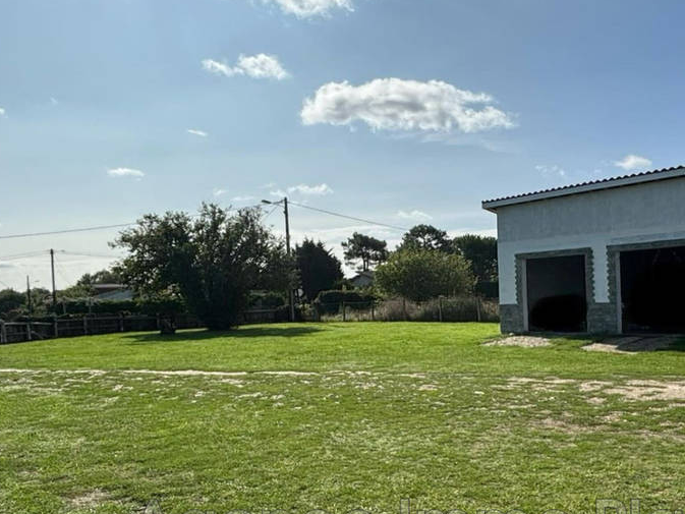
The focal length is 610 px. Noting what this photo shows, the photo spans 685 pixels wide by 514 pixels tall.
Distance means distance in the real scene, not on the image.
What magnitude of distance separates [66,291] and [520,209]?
6209 centimetres

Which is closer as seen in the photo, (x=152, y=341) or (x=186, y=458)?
(x=186, y=458)

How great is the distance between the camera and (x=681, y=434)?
5.55 metres

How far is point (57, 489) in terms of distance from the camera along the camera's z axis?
17.2 ft

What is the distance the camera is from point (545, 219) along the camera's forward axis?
19.7 metres

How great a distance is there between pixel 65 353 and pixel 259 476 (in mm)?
18500

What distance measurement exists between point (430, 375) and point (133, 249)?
26.4 metres

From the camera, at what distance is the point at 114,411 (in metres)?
9.02

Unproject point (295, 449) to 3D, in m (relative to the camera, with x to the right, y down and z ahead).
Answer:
(-0.45, 1.91, 6.04)

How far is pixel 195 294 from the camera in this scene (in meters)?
32.2

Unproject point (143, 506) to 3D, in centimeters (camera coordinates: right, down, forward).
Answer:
(-143, 184, 461)

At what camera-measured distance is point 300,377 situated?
1179cm

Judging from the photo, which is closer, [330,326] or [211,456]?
[211,456]

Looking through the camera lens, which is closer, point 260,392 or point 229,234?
point 260,392

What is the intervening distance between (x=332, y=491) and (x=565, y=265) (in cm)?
1878

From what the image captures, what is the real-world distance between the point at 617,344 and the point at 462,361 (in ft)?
16.2

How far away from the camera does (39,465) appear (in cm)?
611

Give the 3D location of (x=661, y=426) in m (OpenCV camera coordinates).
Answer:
(3.40, 1.81, 5.91)

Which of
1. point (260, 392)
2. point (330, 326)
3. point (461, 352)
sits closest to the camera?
point (260, 392)

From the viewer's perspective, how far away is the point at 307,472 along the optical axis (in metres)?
5.15

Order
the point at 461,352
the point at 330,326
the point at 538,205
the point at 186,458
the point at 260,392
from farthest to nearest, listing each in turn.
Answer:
the point at 330,326 > the point at 538,205 > the point at 461,352 > the point at 260,392 > the point at 186,458

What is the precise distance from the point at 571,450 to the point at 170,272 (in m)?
29.3

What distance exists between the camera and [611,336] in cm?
1676
